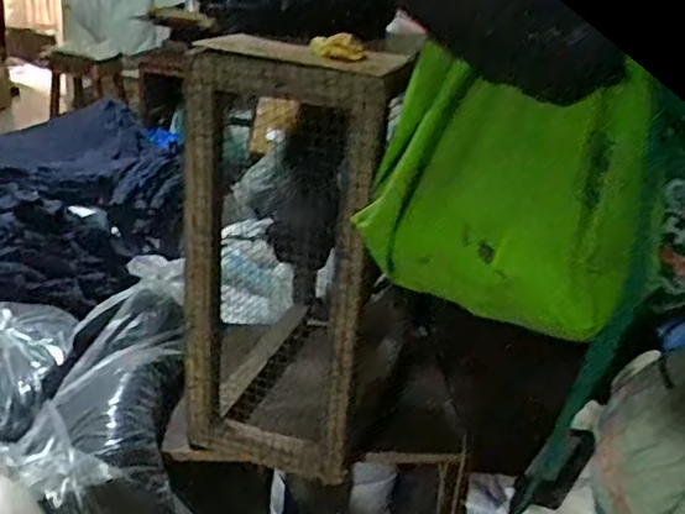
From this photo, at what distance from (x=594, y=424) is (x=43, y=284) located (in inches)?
40.45

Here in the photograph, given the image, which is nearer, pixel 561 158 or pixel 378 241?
pixel 561 158

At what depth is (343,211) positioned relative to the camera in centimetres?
79.7

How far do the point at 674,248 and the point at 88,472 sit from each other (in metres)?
0.749

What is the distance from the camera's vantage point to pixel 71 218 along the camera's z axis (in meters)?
1.534

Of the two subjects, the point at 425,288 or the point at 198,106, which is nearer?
the point at 425,288

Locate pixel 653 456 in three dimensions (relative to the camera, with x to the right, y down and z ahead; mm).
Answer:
(306, 196, 680)

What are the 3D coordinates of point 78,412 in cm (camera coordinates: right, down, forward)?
(-37.9, 22.2, 99.2)

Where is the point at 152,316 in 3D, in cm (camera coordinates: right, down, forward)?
(-31.0, 9.8, 113.0)

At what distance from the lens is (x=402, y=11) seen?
82.2cm

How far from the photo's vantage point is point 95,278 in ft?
5.067

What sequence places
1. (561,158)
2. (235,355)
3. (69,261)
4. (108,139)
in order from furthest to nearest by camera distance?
(108,139)
(69,261)
(235,355)
(561,158)

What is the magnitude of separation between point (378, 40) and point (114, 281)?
0.974 m

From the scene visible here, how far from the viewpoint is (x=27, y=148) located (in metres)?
2.279

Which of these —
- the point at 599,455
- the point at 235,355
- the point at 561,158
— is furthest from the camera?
the point at 235,355

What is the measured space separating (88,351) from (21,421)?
0.149 meters

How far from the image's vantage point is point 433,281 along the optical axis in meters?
0.690

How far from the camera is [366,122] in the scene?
0.733 m

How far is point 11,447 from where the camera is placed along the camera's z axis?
95.7 centimetres

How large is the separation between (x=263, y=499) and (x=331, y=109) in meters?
1.211

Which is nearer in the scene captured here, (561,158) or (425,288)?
(561,158)

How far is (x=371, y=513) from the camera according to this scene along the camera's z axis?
5.058 feet

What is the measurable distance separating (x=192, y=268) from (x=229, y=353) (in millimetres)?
466
